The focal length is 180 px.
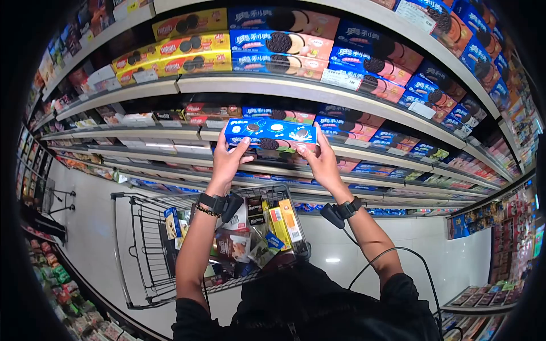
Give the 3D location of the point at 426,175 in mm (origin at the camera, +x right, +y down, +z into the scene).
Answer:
(807, 8, 749)

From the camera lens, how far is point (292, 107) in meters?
0.460

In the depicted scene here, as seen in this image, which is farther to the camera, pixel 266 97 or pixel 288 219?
pixel 288 219

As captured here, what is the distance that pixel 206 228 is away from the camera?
319 millimetres

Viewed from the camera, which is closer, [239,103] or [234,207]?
[234,207]

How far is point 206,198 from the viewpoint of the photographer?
0.333 m

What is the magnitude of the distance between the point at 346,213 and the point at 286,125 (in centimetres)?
23.9

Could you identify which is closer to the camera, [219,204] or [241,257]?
[219,204]

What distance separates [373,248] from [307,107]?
1.308 feet

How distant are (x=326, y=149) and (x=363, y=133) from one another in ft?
0.757

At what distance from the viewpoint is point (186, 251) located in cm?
28.8

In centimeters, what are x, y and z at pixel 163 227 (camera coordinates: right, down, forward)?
(-59.2, 26.4, 68.7)

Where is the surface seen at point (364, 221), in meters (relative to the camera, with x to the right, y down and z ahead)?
(0.178, 0.106, 0.346)

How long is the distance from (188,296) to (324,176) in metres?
0.375

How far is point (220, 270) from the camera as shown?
25.97 inches

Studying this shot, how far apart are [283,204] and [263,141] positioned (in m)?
0.436

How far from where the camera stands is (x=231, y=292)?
520mm

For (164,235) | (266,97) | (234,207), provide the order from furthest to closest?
(164,235) > (266,97) > (234,207)

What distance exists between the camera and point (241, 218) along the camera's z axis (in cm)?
74.7

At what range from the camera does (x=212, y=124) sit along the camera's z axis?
526mm

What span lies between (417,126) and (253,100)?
1.632 ft

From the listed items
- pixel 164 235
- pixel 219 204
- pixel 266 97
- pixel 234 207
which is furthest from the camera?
pixel 164 235

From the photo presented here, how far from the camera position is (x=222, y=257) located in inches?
27.73
